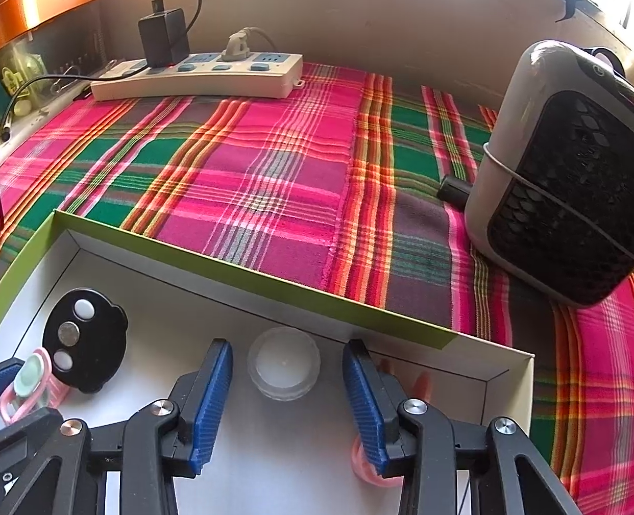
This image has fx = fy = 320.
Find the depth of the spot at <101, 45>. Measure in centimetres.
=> 35.2 cm
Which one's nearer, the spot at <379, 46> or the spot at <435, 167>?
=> the spot at <435, 167>
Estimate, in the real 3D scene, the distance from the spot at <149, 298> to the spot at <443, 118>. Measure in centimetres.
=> 30.3 cm
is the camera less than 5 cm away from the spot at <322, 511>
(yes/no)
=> no
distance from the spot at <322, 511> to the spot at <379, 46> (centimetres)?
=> 44.8 cm
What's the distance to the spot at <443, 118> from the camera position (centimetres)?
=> 27.9 cm
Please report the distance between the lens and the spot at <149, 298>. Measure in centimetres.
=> 13.7 cm
